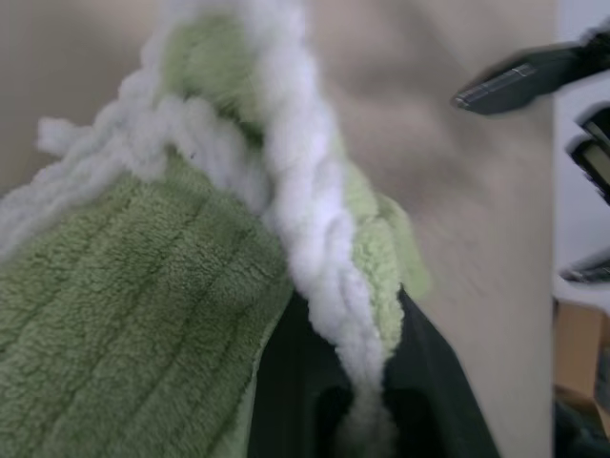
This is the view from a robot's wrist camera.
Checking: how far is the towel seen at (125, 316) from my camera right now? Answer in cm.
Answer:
Roughly 8.0 cm
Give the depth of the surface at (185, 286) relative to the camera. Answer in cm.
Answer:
Roughly 8.9 cm
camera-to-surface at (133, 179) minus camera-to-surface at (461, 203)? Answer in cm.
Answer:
Roughly -13.9 cm
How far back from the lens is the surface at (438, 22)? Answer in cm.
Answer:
Roughly 26.5 cm
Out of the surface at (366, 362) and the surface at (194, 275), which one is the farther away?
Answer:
The surface at (194, 275)
